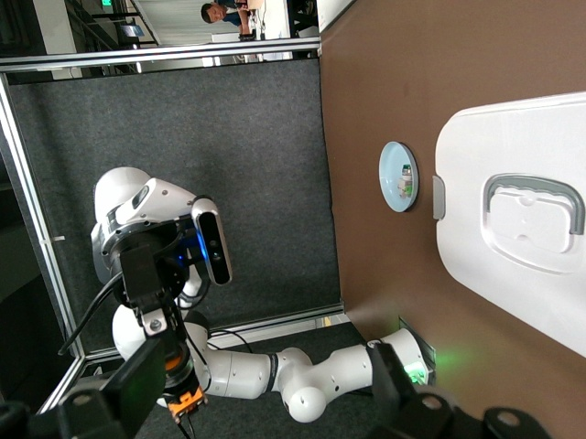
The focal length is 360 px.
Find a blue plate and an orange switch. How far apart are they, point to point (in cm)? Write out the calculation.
Blue plate: pixel (397, 176), depth ~ 91.7 cm
Orange switch: pixel (182, 401), depth ~ 35.9 cm
Gap in the image plane ~ 48.4 cm
Depth gap = 91.7 - 35.9 = 55.8 cm
Distance = sqrt(gap in the image plane**2 + depth gap**2) = sqrt(48.4**2 + 55.8**2) = 73.9 cm
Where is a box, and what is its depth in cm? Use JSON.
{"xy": [513, 229], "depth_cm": 38.4}
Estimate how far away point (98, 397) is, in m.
0.107
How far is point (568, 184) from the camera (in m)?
0.312
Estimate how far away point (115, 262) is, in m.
0.364
